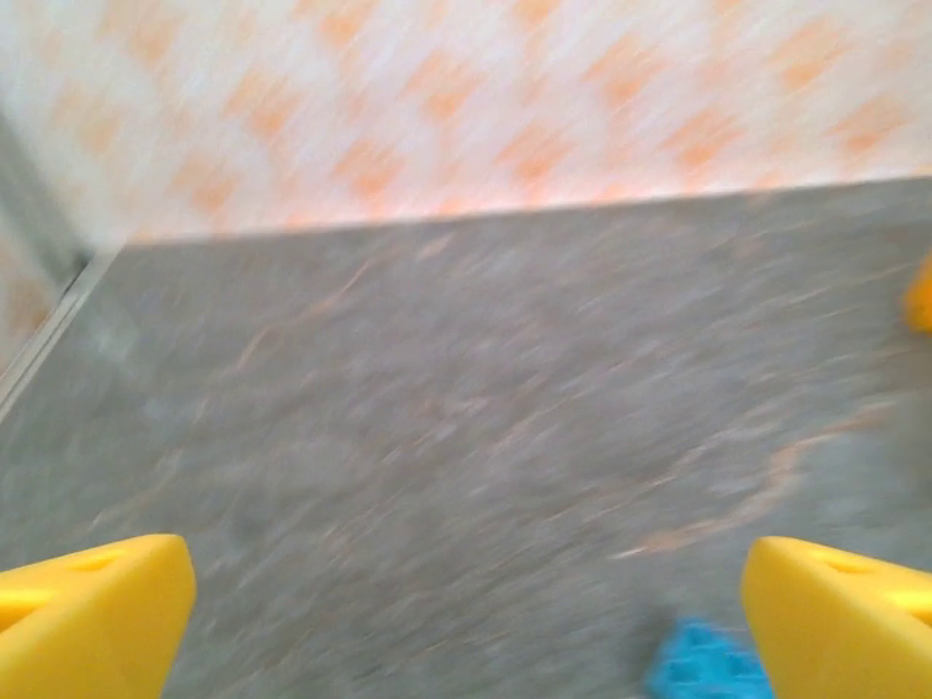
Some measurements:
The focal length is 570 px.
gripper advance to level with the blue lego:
7.2 cm
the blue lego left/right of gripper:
right
